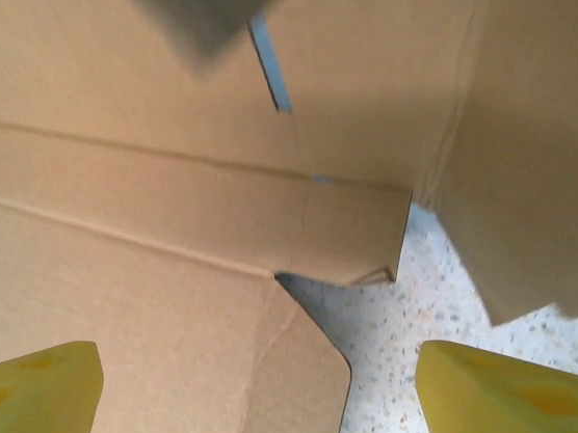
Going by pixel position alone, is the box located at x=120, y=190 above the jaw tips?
Yes.

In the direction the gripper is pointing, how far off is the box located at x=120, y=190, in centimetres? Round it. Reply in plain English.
The approach depth from the fingertips to the box located at x=120, y=190 is about 15 cm.

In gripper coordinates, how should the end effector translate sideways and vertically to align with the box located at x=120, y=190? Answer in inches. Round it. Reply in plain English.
Aligning the claw with the box located at x=120, y=190 in the gripper frame takes 3 in left and 1 in down.

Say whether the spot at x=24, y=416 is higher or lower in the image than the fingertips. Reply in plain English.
The spot at x=24, y=416 is lower in the image.

